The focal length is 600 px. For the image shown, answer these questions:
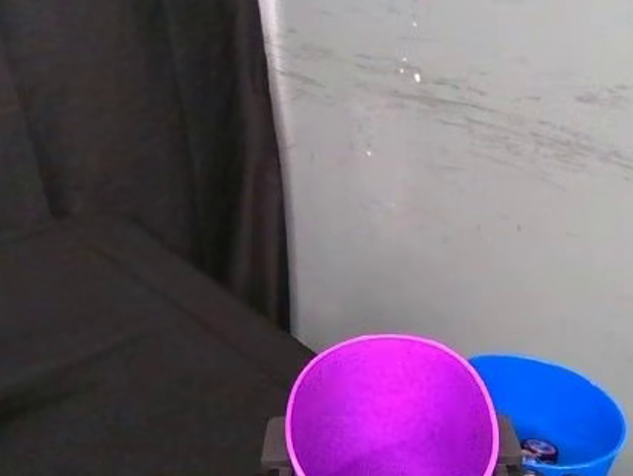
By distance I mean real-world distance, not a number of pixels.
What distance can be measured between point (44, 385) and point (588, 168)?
51.6cm

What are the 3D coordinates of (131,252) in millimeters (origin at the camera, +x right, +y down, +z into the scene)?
(-214, 17, 709)

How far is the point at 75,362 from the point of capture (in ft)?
1.723

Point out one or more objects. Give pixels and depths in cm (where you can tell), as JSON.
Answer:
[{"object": "purple cup", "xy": [391, 447], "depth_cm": 17.4}, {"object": "blue cup", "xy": [563, 432]}]

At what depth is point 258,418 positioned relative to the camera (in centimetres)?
45.5

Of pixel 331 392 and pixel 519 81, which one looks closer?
pixel 331 392

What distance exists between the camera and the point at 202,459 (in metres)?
0.419

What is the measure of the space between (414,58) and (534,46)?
0.540 feet

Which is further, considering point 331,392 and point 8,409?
point 8,409

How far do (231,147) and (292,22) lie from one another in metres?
0.202

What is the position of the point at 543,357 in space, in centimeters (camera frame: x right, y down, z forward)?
(25.6, 13.5, 66.2)

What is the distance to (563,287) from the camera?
614mm

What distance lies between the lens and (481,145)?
0.651 metres

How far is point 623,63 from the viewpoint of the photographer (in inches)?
19.70

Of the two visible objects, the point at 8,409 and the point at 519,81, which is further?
the point at 519,81

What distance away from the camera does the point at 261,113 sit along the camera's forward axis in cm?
91.7

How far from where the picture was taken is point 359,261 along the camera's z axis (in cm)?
90.0

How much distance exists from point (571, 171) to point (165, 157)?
540mm
